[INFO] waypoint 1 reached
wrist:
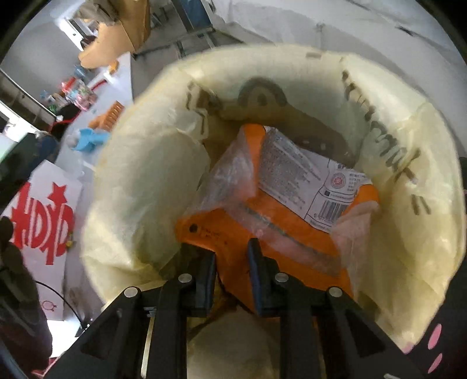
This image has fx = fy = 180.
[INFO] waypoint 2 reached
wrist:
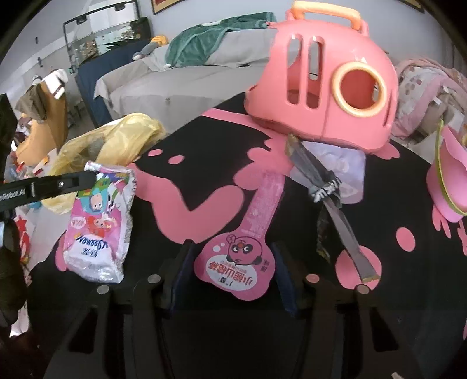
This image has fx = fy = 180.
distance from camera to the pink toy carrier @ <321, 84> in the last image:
13.4 centimetres
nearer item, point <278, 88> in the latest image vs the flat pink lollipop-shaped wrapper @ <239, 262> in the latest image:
the flat pink lollipop-shaped wrapper @ <239, 262> in the latest image
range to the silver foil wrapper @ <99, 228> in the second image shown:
12.3 centimetres
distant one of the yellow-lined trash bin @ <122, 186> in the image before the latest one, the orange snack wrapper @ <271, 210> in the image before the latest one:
the orange snack wrapper
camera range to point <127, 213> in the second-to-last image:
8.4 centimetres
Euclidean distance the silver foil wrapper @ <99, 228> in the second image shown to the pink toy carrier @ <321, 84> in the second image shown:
24.3 centimetres
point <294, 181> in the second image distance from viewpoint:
16.5 centimetres
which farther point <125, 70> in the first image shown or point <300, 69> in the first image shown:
point <125, 70> in the first image shown
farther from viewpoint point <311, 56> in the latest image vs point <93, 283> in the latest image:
point <311, 56> in the latest image
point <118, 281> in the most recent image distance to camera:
11.6 centimetres
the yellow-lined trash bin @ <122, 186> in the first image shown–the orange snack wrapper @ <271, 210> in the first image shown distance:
8.9 centimetres
